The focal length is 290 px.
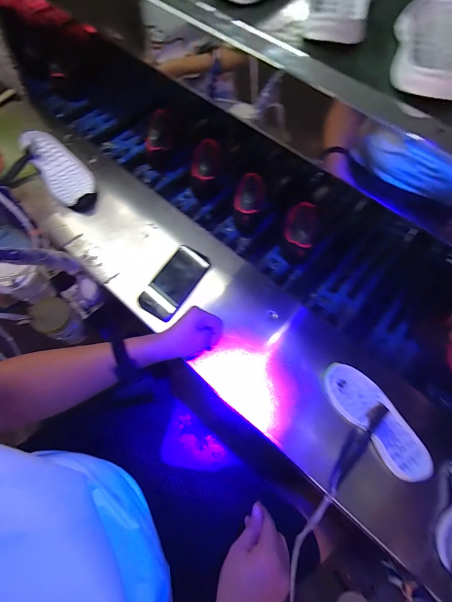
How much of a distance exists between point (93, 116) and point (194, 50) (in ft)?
1.25

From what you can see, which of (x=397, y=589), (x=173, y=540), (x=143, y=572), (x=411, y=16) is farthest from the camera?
(x=173, y=540)

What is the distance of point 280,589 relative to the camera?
349 millimetres

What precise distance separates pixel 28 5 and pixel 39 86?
2.236 feet

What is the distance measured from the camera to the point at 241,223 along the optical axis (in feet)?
2.33

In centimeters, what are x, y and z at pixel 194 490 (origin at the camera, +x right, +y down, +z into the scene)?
(-6.7, 40.7, 61.5)

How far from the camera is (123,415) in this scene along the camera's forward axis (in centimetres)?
59.3

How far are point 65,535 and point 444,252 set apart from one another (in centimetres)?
87.5

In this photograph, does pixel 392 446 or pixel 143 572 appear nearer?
pixel 143 572

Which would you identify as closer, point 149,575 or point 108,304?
point 149,575

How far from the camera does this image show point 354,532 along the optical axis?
581mm

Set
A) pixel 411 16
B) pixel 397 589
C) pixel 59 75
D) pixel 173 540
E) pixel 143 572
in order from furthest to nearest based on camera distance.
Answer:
pixel 59 75 > pixel 173 540 > pixel 397 589 > pixel 411 16 > pixel 143 572

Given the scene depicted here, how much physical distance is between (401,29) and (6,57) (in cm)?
102.8

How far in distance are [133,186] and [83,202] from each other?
13.9cm

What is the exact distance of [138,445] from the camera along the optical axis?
60.7cm

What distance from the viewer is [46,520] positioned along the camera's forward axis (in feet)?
0.86

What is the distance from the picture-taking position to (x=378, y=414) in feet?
1.55

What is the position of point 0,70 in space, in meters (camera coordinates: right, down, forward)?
(-0.664, -0.680, 0.847)

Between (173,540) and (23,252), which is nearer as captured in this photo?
(23,252)

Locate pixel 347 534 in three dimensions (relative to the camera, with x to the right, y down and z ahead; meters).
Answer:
(0.247, 0.476, 0.585)

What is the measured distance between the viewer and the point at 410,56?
0.34 meters

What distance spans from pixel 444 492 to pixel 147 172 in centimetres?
93.7

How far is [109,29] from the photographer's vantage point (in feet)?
3.26
